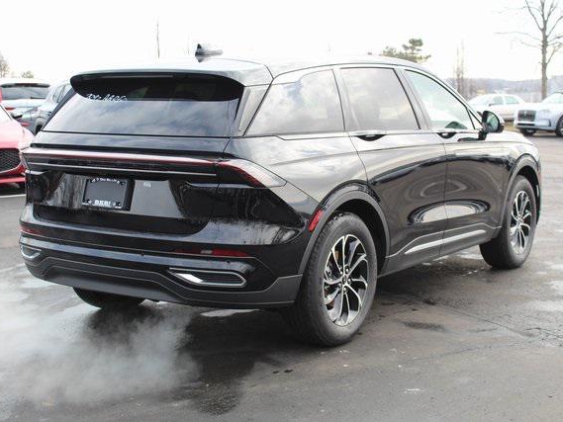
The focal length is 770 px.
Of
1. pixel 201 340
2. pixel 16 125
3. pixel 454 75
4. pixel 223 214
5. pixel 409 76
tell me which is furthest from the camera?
pixel 454 75

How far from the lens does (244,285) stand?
12.8ft

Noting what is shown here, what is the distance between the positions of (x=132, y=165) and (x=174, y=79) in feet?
1.91

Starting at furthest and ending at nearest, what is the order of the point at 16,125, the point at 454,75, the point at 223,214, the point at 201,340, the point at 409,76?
the point at 454,75
the point at 16,125
the point at 409,76
the point at 201,340
the point at 223,214

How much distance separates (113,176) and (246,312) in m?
1.59

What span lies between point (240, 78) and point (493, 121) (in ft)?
9.09

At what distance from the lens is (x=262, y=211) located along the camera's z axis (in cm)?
389

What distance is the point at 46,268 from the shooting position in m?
4.37

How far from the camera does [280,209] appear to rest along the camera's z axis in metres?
3.94

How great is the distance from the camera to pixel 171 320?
5018mm

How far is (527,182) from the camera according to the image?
21.8 feet

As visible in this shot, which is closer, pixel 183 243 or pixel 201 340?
pixel 183 243

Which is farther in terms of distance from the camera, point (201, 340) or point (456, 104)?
point (456, 104)

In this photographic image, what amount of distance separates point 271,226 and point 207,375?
86cm

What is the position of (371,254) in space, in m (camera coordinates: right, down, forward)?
(0.54, 0.26, 4.68)

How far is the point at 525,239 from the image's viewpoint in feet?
22.1

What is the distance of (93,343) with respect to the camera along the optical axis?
4567 millimetres

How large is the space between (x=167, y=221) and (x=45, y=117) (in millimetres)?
14054

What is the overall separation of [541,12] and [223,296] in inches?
1447

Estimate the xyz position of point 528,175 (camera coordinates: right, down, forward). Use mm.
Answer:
(2150, -310, 6756)

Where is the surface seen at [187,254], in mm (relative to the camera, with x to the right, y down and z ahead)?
(-472, 219, 3881)

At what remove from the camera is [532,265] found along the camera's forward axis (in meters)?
6.74

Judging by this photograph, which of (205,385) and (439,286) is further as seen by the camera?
(439,286)
